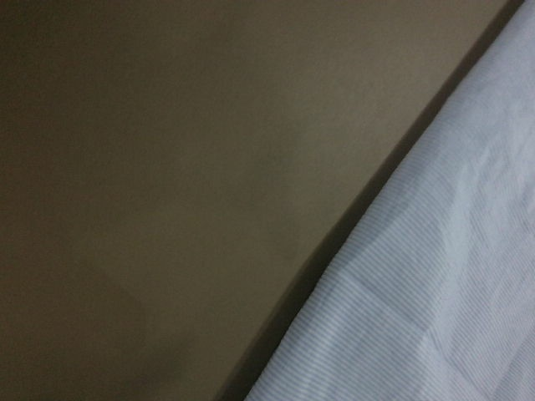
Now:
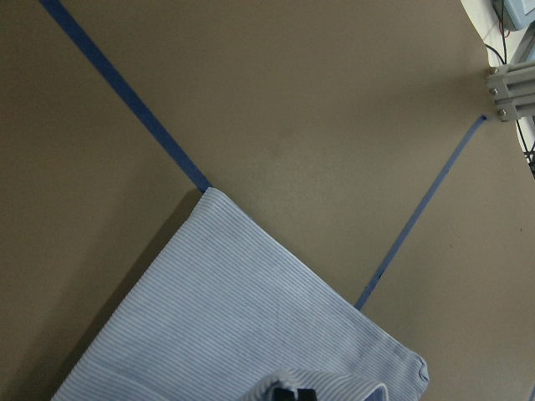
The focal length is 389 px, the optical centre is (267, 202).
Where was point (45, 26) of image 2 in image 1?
out of view
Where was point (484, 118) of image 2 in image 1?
out of view
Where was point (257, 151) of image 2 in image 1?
out of view
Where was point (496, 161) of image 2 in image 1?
out of view
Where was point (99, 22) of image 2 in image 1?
out of view
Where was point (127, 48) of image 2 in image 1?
out of view
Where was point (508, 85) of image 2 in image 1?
out of view
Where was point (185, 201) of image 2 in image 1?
out of view
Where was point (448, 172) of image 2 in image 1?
out of view
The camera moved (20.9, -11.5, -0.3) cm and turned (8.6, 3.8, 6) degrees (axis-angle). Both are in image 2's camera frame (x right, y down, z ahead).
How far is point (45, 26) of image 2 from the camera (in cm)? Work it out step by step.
Match in image 1: out of view, so can't triangulate
Estimated depth ≈ 23.4 cm
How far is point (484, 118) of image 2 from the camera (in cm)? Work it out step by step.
Match in image 1: out of view, so can't triangulate
Estimated depth ≈ 50.1 cm
